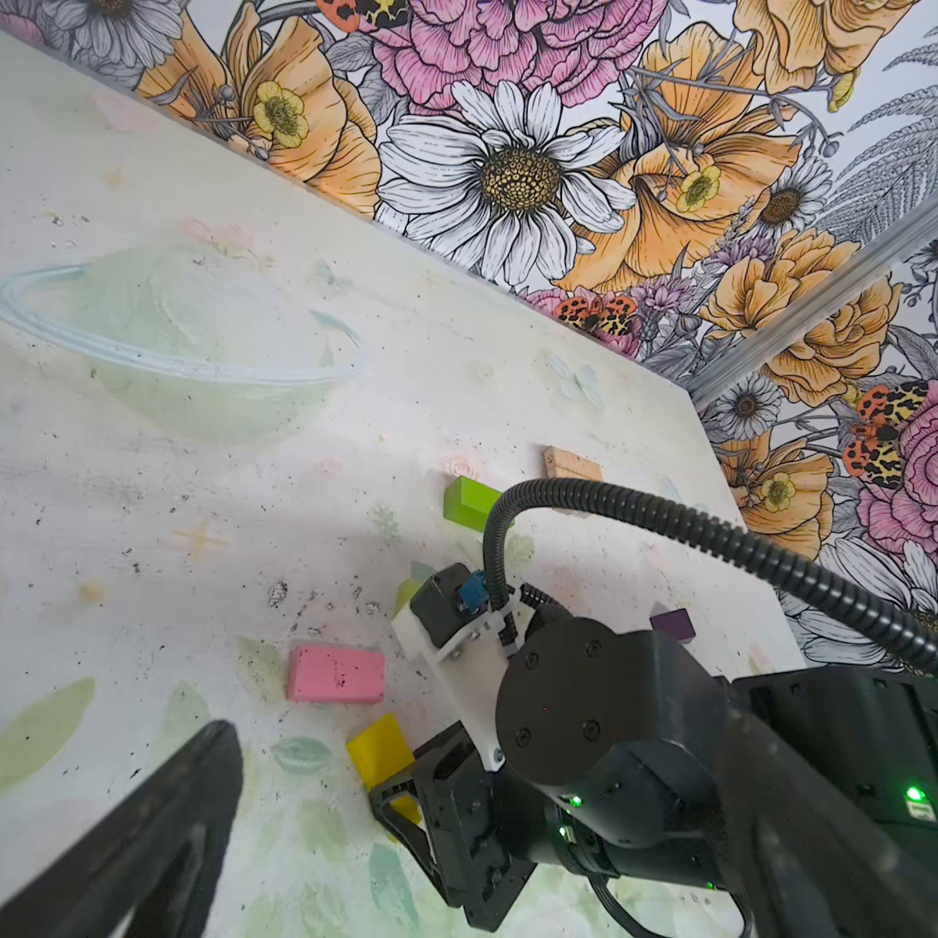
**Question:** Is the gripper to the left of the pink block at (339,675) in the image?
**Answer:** No

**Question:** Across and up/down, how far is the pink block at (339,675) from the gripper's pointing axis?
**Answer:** Left: 9.0 centimeters, down: 18.4 centimeters

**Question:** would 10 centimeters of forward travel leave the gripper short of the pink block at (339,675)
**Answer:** Yes

